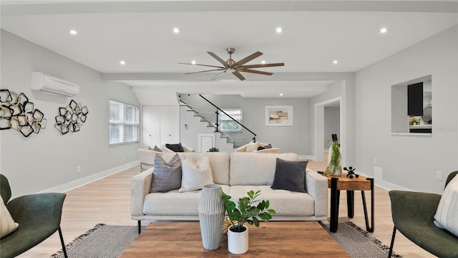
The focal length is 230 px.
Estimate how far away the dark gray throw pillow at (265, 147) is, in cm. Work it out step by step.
Edges: (257, 148), (271, 145)
Real span ≈ 34.0 cm
Span in the image = √((271 - 257)² + (148 - 145)²) = 14 px
Depth = focal length × real span / span in the image = 230 × 34.0 / 14 = 558.6 cm
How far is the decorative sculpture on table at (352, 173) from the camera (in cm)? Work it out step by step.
Edges: (343, 167), (358, 177)
Real span ≈ 22.0 cm
Span in the image = √((358 - 343)² + (177 - 167)²) = 18 px
Depth = focal length × real span / span in the image = 230 × 22.0 / 18 = 281.1 cm
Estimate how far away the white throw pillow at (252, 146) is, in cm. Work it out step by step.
Edges: (245, 145), (259, 145)
Real span ≈ 29.9 cm
Span in the image = 259 - 245 = 14 px
Depth = focal length × real span / span in the image = 230 × 29.9 / 14 = 491.2 cm
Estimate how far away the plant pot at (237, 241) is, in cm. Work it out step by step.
Edges: (244, 225), (243, 253)
Real span ≈ 18.2 cm
Span in the image = √((244 - 243)² + (253 - 225)²) = 28 px
Depth = focal length × real span / span in the image = 230 × 18.2 / 28 = 149.5 cm
